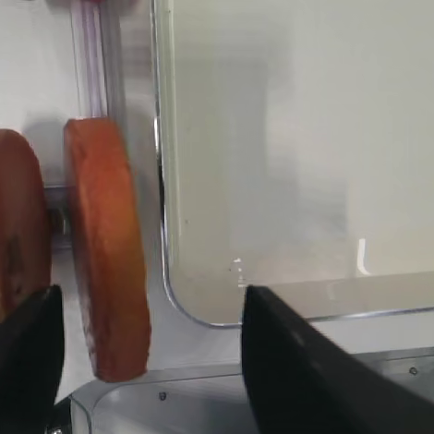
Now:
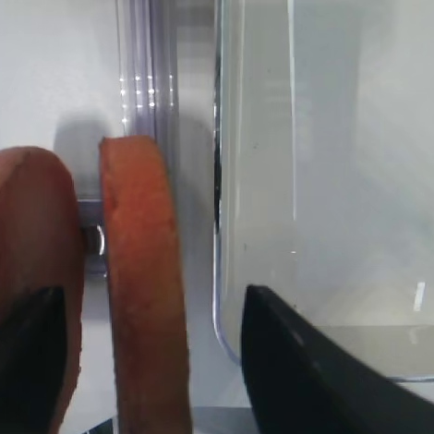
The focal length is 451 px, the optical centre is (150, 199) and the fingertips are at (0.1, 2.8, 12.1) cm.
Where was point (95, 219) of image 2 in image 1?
[58, 202]
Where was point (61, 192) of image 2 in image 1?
[32, 171]
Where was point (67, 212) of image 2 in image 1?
[37, 192]
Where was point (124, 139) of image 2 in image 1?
[87, 120]
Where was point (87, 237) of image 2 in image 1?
[52, 218]
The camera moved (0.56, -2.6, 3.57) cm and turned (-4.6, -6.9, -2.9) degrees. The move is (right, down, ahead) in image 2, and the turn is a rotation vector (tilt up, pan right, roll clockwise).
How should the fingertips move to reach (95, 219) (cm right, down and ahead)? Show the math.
Same point in image 1: (58, 202)
Lens distortion: small
Without the rotation = (58, 202) rotated by (4.6, 6.9, 2.9) degrees = (114, 163)
Shift in y = 163 - 219 = -56 px
Pixels from centre = 163 - 199 = -36 px
Depth = (focal length * move down - pixels from centre * move ahead) / shift = (451 * (-2.6) - (-36) * 3.57) / (-56) = (-1172.6 - (-128.52)) / (-56) = -1044.08 / (-56) = 18.6 cm
Right of the camera = (x - centre x) * depth / focal length = (95 - 150) * 18.6 / 451 = -2.3 cm
Down from the camera = (y - centre y) * depth / focal length = (219 - 199) * 18.6 / 451 = 0.8 cm
Offset = (right, down, depth) - fingertips = (-2.3, 0.8, 18.6) - (0.1, 2.8, 12.1) = (-2.4, -2.0, 6.5) cm
Is that point where the fingertips would close? no
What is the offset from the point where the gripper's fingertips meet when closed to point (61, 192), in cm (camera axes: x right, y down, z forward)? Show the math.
Same point in image 1: (32, 171)
Lens distortion: small
Without the rotation = (32, 171) rotated by (4.6, 6.9, 2.9) degrees = (90, 131)
Shift in y = 131 - 192 = -61 px
Pixels from centre = 131 - 199 = -68 px
Depth = (focal length * move down - pixels from centre * move ahead) / shift = (451 * (-2.6) - (-68) * 3.57) / (-61) = (-1172.6 - (-242.76)) / (-61) = -929.84 / (-61) = 15.2 cm
Right of the camera = (x - centre x) * depth / focal length = (61 - 150) * 15.2 / 451 = -3.0 cm
Down from the camera = (y - centre y) * depth / focal length = (192 - 199) * 15.2 / 451 = -0.2 cm
Offset = (right, down, depth) - fingertips = (-3.0, -0.2, 15.2) - (0.1, 2.8, 12.1) = (-3.1, -3.0, 3.1) cm
Is that point where the fingertips would close? no
